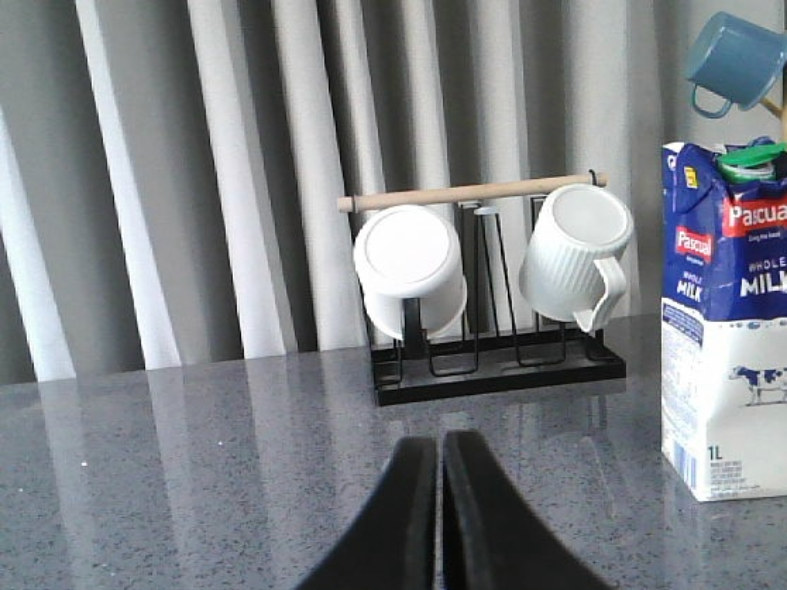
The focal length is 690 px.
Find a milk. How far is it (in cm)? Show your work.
Pixel: (743, 325)
Opposite edges: (746, 181), (746, 497)
Size in the image = 497 - 181 = 316 px
Physical size ≈ 17.9 cm
Distance = focal length × physical size / size in the image = 690 × 17.9 / 316 = 39.1 cm
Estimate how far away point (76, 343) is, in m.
0.755
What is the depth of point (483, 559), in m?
0.076
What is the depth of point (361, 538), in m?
0.080
